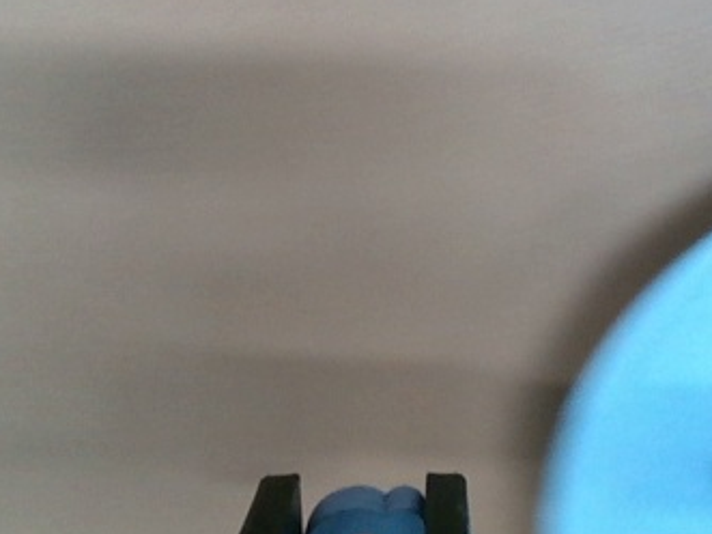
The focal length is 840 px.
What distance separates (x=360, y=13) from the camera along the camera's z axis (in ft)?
0.671

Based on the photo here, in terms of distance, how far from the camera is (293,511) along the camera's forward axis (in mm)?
152

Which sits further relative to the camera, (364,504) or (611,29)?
(611,29)

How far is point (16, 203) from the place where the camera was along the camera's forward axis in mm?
230

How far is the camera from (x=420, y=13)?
0.203 meters

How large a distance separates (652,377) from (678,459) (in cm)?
2.7

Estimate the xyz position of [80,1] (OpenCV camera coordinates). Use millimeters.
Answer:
(-70, -68, 212)

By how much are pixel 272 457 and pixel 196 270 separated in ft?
0.190

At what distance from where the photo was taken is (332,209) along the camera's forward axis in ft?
0.720

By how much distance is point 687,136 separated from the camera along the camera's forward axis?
202mm

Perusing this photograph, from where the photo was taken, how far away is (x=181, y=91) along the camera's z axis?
0.707ft

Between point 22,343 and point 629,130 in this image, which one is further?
point 22,343

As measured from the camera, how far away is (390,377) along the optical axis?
230 millimetres

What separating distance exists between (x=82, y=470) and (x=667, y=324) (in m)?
0.169

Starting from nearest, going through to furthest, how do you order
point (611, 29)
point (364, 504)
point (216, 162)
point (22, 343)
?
point (364, 504) < point (611, 29) < point (216, 162) < point (22, 343)

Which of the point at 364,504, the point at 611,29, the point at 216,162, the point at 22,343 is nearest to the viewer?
the point at 364,504

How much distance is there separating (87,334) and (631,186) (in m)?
0.153

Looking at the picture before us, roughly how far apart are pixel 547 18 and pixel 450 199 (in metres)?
0.051

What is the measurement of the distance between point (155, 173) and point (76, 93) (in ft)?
0.094

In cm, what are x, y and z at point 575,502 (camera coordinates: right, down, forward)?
(5.7, 6.1, 21.5)

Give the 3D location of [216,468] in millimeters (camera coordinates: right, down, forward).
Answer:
(-40, 57, 245)

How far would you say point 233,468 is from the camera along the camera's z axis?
9.61 inches

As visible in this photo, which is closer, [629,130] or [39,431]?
[629,130]
